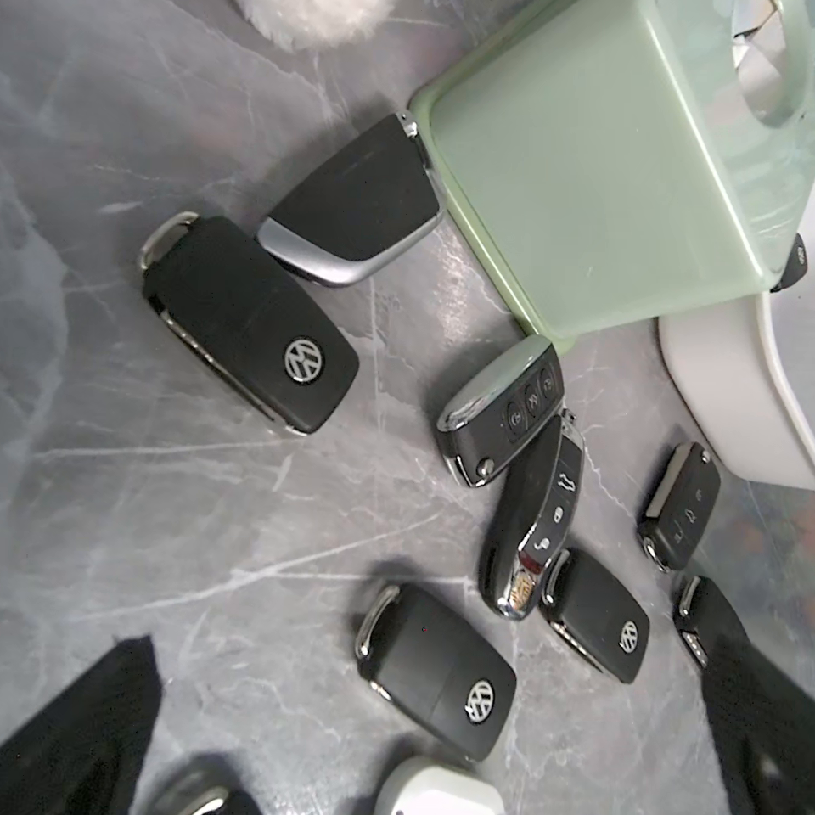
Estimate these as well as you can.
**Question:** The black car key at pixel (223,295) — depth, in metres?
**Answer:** The depth is 0.158 metres.

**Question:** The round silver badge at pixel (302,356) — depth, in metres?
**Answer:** The depth is 0.169 metres.

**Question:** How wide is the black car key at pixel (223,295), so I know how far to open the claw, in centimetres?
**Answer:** That'd be about 3.3 centimetres.

